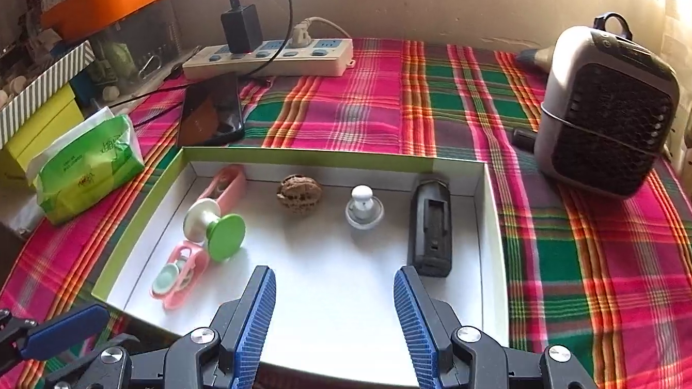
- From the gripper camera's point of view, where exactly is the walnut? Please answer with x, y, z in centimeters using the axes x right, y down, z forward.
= -2.2, -0.1, 21.3
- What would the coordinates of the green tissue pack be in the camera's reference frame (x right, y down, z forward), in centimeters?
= -24.9, -2.6, 25.3
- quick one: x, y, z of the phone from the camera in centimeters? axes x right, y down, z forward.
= -13.3, -9.3, 33.3
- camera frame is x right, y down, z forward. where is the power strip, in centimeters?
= -1.8, -16.1, 37.3
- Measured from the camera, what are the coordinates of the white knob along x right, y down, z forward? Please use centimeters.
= 2.1, 0.8, 20.3
